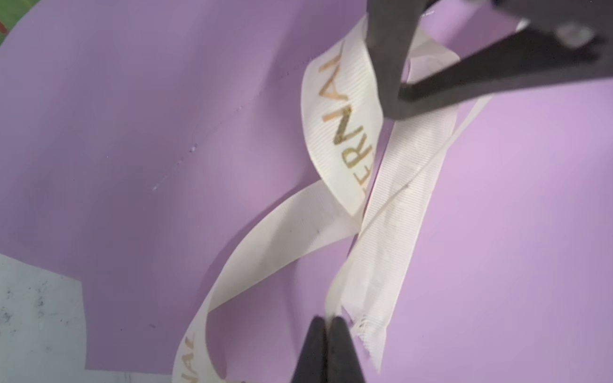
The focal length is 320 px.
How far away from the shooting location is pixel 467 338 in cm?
14.5

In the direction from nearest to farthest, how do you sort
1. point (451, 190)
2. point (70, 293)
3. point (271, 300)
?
point (451, 190), point (271, 300), point (70, 293)

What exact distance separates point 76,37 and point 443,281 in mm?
190

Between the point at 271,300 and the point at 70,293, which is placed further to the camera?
the point at 70,293

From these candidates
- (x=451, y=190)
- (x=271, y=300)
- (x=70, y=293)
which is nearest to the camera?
(x=451, y=190)

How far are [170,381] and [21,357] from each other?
0.101 m

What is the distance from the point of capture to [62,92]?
149 millimetres

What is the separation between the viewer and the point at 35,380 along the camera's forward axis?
223mm

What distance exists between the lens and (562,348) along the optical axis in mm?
138

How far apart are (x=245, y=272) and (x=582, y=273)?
14.9 centimetres

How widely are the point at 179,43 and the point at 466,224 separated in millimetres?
147

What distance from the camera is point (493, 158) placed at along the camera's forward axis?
0.129 m

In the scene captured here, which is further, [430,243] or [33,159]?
[33,159]

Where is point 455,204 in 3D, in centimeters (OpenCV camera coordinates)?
(6.5, 0.5, 13.4)

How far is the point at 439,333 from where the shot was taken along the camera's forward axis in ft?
0.476

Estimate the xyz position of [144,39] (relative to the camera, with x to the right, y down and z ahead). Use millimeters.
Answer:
(-72, -64, 142)

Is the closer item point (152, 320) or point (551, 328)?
point (551, 328)

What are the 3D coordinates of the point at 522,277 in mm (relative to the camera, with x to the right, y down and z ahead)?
(96, 35, 137)

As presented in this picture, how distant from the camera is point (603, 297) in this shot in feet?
0.435

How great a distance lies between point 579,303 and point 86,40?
0.242 m

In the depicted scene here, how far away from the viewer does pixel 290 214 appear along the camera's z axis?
0.474 feet

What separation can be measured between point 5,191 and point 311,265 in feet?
0.486

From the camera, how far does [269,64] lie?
0.141m
